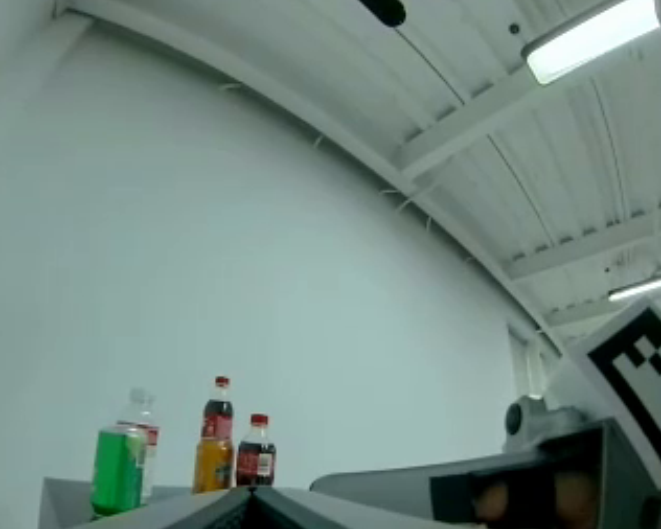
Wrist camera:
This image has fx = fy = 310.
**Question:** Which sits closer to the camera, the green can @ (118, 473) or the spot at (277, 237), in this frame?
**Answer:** Closer: the green can @ (118, 473)

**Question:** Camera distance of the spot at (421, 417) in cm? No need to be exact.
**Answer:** 167 centimetres or so.

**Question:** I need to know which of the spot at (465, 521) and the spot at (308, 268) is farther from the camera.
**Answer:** The spot at (308, 268) is farther.

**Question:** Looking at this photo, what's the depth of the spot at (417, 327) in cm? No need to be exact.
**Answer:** About 193 centimetres.

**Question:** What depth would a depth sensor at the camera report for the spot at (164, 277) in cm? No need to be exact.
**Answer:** The camera is 93 centimetres from the spot at (164, 277).

